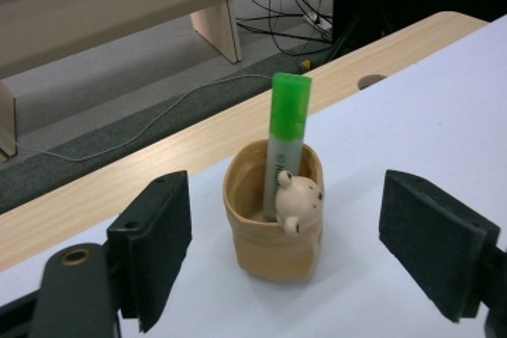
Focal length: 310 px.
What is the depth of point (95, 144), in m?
1.42
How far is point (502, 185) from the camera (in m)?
0.28
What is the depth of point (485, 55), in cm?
39.5
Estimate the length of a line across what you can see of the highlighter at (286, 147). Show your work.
True size ≈ 2.3 cm
Endpoints: (268, 146), (302, 149)
Size in the image = √((302 − 268)² + (149 − 146)²) = 34 px
